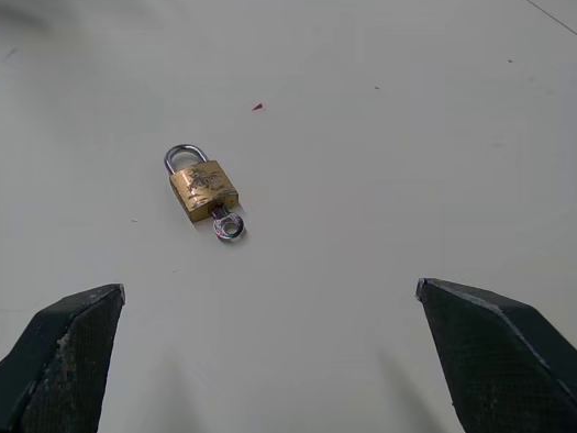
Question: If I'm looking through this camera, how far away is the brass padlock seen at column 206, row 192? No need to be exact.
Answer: 18 centimetres

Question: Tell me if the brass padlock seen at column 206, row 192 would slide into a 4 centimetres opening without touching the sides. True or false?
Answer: True

